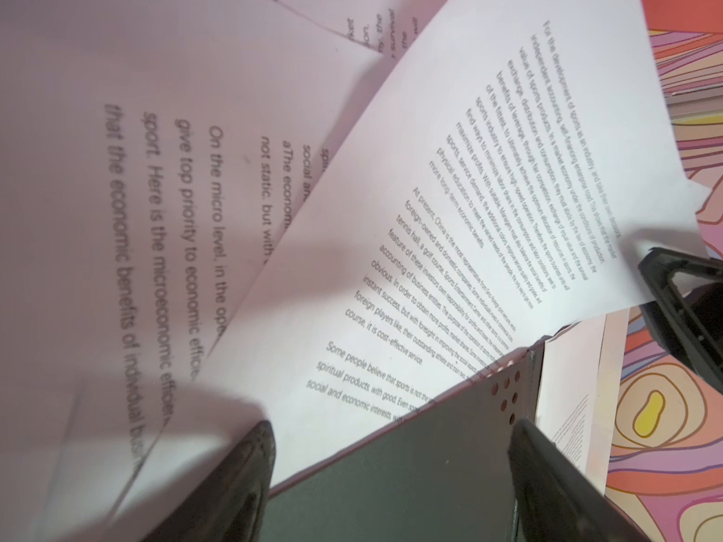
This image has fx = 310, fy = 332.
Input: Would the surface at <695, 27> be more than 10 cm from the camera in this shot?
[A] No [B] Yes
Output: [B] Yes
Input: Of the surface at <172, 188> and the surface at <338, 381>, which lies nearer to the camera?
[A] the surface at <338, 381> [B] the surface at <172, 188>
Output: [B] the surface at <172, 188>
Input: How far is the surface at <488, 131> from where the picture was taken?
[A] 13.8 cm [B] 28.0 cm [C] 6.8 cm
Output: [A] 13.8 cm
